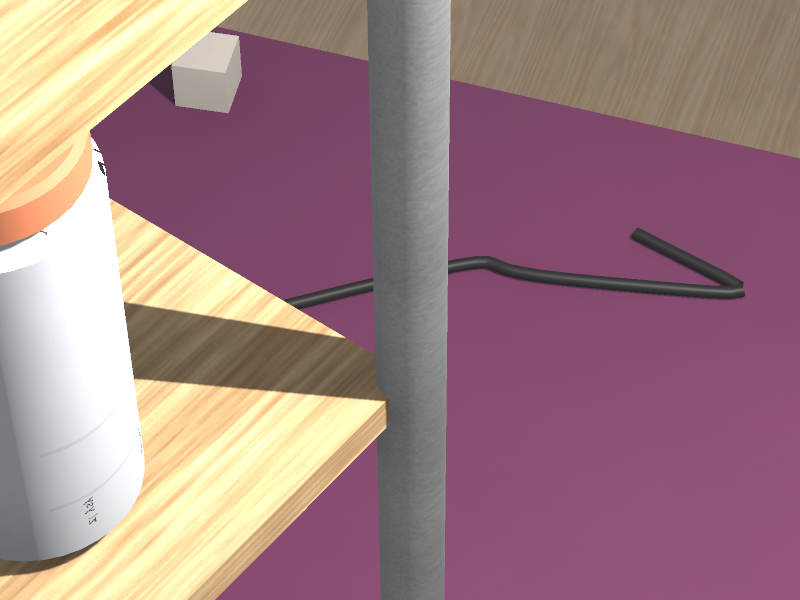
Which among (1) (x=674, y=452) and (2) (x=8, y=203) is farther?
(1) (x=674, y=452)

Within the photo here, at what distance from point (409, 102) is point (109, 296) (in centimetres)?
9.3

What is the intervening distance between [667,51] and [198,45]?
1358 millimetres

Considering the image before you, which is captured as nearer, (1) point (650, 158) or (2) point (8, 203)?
(2) point (8, 203)

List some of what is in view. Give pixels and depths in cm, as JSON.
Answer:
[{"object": "cube", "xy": [208, 73], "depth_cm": 112.1}]

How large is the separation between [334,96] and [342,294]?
12.5cm

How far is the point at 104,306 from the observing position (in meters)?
0.648

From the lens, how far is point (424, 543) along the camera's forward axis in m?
0.797

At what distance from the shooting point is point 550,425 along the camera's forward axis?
1015mm

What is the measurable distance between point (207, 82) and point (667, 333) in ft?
0.791

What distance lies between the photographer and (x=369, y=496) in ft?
3.254

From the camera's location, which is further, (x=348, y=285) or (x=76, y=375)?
(x=348, y=285)

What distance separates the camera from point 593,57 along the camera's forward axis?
243.1 centimetres

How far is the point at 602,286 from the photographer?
1.061 meters

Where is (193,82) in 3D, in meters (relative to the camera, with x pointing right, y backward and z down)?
(-0.093, -1.127, -0.098)

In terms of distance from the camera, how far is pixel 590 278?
3.481 feet

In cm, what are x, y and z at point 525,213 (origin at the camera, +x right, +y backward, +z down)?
(5.5, -109.4, -3.8)

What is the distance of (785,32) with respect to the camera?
2.453 m
